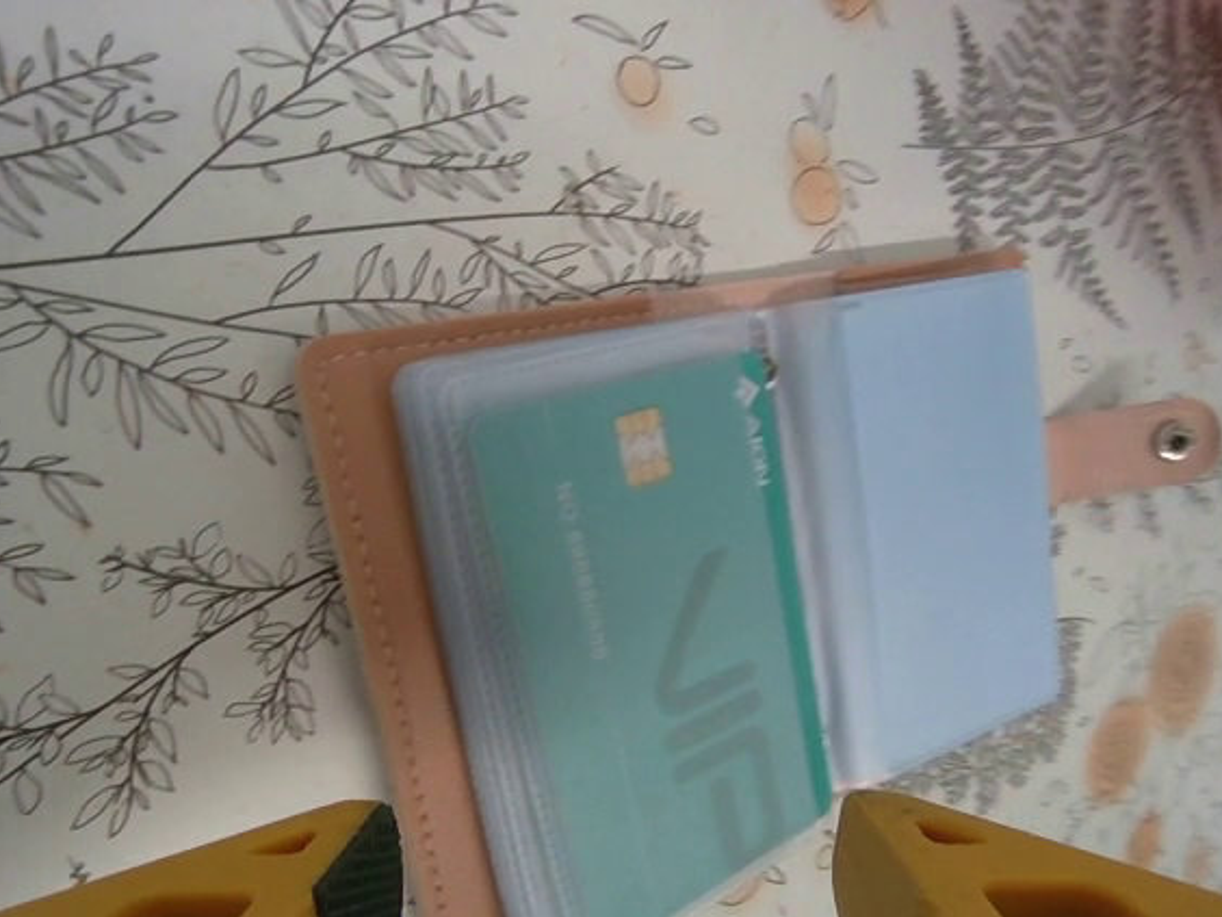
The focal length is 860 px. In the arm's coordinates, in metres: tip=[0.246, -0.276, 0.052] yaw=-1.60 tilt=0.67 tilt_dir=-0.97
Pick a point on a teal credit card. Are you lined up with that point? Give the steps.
Teal credit card: pixel (633, 493)
Where the gripper would land if lowered straight down: (482, 749)
Offset right in the picture: about 0.026 m
Offset up in the picture: about 0.037 m
Picture right, in the arm's axes = (cos(yaw), sin(yaw)) = (cos(-1.60), sin(-1.60)) = (-0.029, -1.000)
Picture up, in the arm's axes = (-sin(yaw), cos(yaw)) = (1.000, -0.029)
Move = offset right * picture right + offset up * picture up = 0.026 * (-0.029, -1.000) + 0.037 * (1.000, -0.029) = (0.036, -0.027) m
Goal = tip + move = (0.246, -0.276) + (0.036, -0.027) = (0.282, -0.303) m
Distance to move = sqrt(0.036^2 + (-0.027)^2) = 0.045 m
Lined up (within 0.02 m)? 0.045 >= 0.02, so no
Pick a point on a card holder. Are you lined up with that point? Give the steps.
Card holder: pixel (349, 373)
Where the gripper would land if lowered straight down: (482, 749)
Offset right in the picture: about -0.016 m
Offset up in the picture: about 0.055 m
Picture right, in the arm's axes = (cos(yaw), sin(yaw)) = (cos(-1.60), sin(-1.60)) = (-0.029, -1.000)
Picture up, in the arm's axes = (-sin(yaw), cos(yaw)) = (1.000, -0.029)
Move = offset right * picture right + offset up * picture up = -0.016 * (-0.029, -1.000) + 0.055 * (1.000, -0.029) = (0.055, 0.014) m
Goal = tip + move = (0.246, -0.276) + (0.055, 0.014) = (0.301, -0.262) m
Distance to move = sqrt(0.055^2 + 0.014^2) = 0.057 m
Lined up (within 0.02 m)? 0.057 >= 0.02, so no
